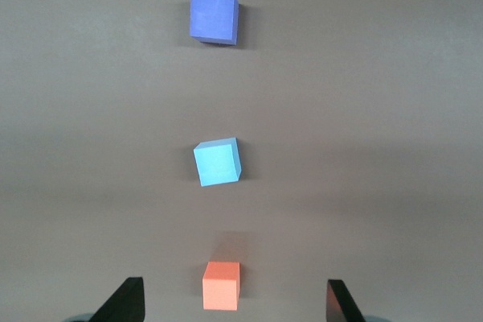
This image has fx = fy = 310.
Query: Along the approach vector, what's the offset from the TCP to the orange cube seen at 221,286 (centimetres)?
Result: 36.6
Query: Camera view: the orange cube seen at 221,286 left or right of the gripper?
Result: left
